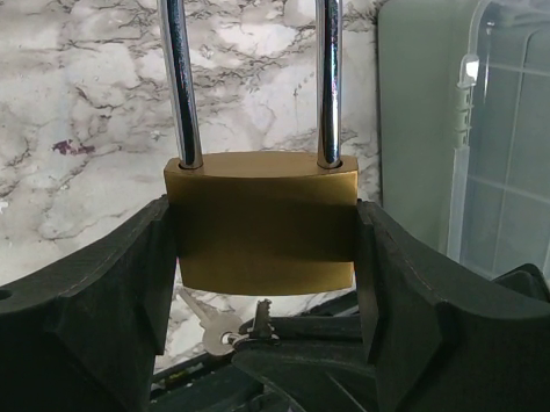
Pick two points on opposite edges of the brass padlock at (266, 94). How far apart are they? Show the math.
Real span ≈ 4.5 cm
Opposite edges: (172, 98), (340, 92)
Span in pixels = √((340 - 172)² + (98 - 92)²) = 168 px
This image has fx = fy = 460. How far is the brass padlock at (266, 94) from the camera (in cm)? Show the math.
Depth = focal length · real span / span in pixels = 460 · 4.5 / 168 = 12.3 cm
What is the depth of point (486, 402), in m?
0.055
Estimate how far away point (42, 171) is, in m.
0.273
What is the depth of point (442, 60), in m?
0.382
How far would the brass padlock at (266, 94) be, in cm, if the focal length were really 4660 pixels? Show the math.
Depth = focal length · real span / span in pixels = 4660 · 4.5 / 168 = 124.8 cm
